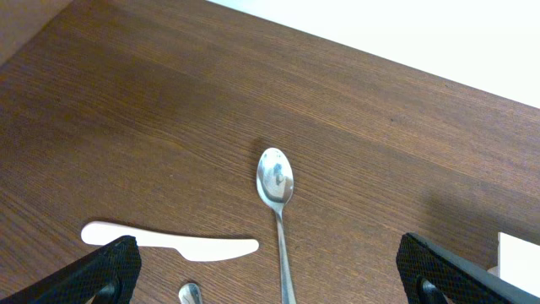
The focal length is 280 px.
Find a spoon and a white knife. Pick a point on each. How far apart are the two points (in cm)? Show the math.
Spoon: pixel (274, 171), depth ≈ 29.6 cm
White knife: pixel (201, 249), depth ≈ 27.6 cm
Offset across the image ≈ 10.7 cm
Depth offset = 29.6 - 27.6 = 2.0 cm
Straight-line distance = sqrt(offset across the image^2 + depth offset^2) = sqrt(10.7^2 + 2.0^2) = 10.9 cm
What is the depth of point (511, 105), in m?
0.381
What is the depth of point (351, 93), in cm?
37.6
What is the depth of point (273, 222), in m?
0.293
